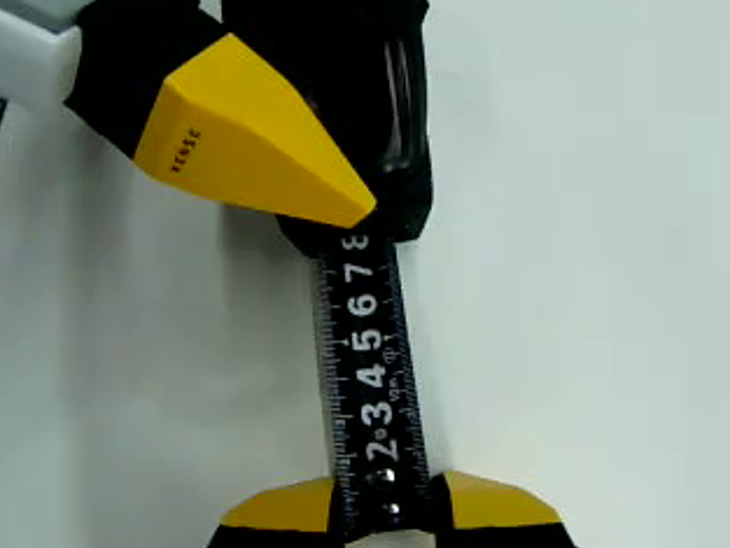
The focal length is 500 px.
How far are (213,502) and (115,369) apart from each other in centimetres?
5.4

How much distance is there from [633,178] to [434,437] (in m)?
0.108

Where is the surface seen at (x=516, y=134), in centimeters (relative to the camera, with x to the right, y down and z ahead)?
(5.2, -4.8, 16.0)

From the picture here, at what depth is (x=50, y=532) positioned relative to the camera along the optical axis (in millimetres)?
131

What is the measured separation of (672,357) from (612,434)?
0.031 metres

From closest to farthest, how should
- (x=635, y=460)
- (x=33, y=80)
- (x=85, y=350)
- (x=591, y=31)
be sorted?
(x=33, y=80), (x=635, y=460), (x=85, y=350), (x=591, y=31)

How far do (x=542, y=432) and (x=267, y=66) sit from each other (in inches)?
4.58

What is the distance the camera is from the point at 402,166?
0.112 m

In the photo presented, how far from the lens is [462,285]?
0.145 m

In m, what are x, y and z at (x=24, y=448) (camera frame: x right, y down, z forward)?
(-0.125, 0.066, 0.141)

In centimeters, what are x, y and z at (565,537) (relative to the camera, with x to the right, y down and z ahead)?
(3.5, 4.8, 7.4)

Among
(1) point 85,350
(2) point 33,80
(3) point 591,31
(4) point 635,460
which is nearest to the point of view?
(2) point 33,80

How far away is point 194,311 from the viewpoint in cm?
15.2

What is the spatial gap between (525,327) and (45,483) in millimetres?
171

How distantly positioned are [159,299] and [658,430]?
0.533 ft

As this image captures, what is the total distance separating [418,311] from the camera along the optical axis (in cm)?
14.4

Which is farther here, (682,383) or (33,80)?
(682,383)

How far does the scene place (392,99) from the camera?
10.1cm

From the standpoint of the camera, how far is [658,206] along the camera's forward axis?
0.478 feet

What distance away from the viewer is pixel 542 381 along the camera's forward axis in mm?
133

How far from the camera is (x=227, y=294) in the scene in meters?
0.152

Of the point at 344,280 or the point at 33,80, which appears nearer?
the point at 33,80
